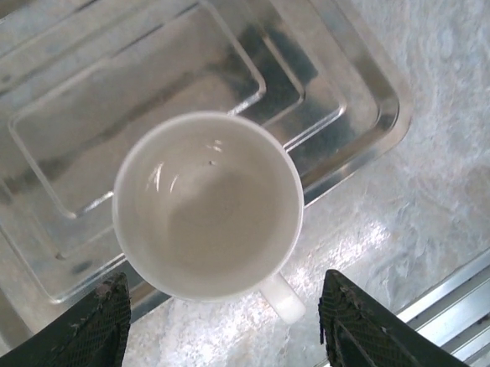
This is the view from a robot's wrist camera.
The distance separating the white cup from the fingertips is 14.4cm.
